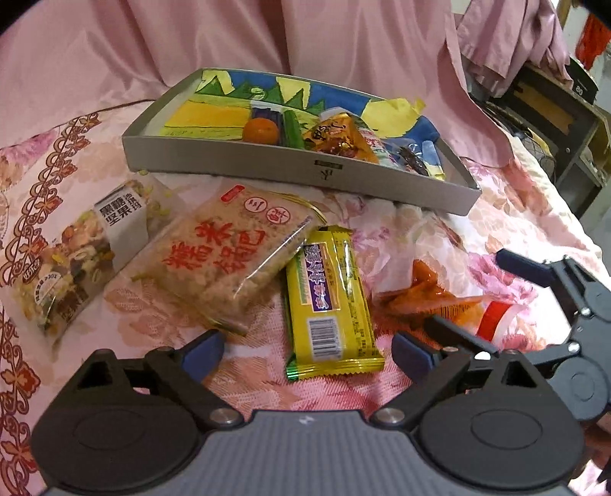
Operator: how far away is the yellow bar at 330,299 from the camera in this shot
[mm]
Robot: 170mm.
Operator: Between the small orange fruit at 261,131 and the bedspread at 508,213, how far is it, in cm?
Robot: 34.2cm.
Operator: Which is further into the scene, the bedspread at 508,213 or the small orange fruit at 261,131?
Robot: The bedspread.
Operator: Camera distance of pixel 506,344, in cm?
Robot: 19.5cm.
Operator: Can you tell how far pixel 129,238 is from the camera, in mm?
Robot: 154mm.
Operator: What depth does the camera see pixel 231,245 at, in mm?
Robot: 162mm.
